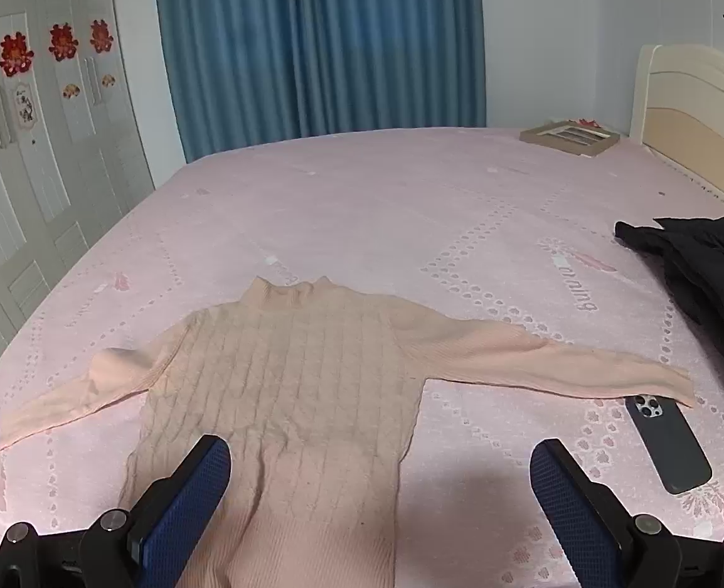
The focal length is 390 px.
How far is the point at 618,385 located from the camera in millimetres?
409

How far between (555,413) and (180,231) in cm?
97.6

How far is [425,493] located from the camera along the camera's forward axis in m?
0.34

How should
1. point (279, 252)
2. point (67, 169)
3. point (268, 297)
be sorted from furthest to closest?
point (67, 169)
point (279, 252)
point (268, 297)

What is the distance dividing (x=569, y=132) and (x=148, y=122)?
260.0 cm

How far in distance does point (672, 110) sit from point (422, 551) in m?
1.89

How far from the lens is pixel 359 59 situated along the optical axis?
6.422 ft

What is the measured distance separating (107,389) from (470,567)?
1.846ft

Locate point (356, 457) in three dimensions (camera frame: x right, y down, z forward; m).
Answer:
(-0.007, 0.169, 0.379)

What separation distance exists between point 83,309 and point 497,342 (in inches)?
33.61

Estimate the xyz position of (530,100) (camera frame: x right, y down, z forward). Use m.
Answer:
(1.016, -1.233, 2.032)

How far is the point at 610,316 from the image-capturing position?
1.709 feet

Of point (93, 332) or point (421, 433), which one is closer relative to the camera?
point (421, 433)

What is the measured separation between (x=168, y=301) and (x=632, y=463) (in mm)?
788

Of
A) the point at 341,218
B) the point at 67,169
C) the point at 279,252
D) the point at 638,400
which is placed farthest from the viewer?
the point at 67,169

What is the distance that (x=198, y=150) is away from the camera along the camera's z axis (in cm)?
230.4

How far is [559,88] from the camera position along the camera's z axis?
1.96m

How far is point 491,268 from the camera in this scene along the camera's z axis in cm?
65.5

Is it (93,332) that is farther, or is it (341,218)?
(341,218)

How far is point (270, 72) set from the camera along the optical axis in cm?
202.1

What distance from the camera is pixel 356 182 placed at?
1.08 metres

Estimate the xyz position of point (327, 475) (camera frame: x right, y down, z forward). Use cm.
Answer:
(-3.6, 18.4, 36.3)

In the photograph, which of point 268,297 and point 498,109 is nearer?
point 268,297
